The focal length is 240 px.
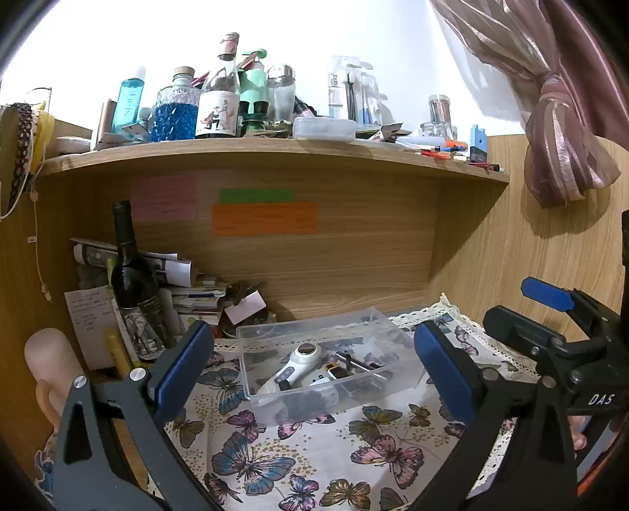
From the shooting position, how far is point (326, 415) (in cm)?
28.5

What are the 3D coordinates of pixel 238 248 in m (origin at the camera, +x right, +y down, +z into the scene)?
(-0.148, -0.015, 0.460)

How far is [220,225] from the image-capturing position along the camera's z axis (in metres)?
0.439

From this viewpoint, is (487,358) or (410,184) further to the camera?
(410,184)

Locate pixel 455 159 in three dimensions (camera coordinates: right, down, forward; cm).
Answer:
(21.8, -14.9, 30.8)

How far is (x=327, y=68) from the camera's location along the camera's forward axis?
1.217ft

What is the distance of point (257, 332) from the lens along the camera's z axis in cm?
39.1

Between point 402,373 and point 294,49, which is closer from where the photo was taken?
point 402,373

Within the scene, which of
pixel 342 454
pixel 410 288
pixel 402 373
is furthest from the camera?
pixel 410 288

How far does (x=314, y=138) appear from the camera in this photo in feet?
0.738

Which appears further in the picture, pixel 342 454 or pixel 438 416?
pixel 438 416

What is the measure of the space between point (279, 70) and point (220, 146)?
0.198 m

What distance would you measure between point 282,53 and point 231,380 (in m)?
0.639

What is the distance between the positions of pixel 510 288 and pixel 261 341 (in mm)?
483

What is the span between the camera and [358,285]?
21.91 inches

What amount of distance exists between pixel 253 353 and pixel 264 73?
18.95 inches

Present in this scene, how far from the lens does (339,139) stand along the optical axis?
0.749 ft

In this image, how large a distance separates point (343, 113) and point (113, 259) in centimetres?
46.8

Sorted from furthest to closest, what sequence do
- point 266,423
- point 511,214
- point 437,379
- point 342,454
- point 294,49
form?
point 294,49, point 511,214, point 266,423, point 342,454, point 437,379

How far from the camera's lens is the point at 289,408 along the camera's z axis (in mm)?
255

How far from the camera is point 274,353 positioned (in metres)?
0.416

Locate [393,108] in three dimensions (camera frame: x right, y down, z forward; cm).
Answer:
(19.0, -35.2, 48.0)

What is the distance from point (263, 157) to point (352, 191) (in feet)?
0.857
